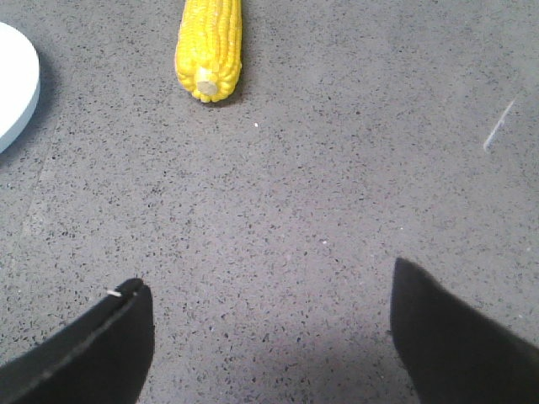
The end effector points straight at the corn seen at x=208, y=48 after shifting 4.8 centimetres left and 6.2 centimetres up.
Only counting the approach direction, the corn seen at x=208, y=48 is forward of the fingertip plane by 22.6 centimetres.
